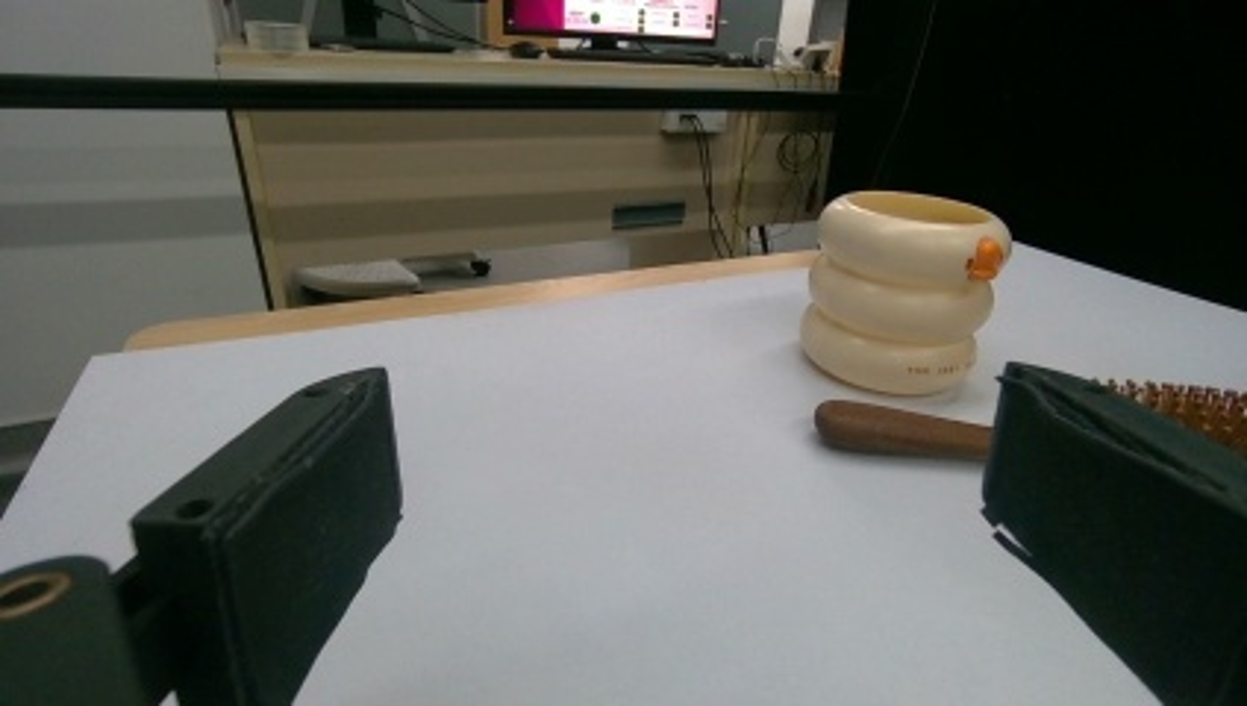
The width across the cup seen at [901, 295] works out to 3.7in.
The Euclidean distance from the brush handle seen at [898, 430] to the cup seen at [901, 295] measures 3.0in.
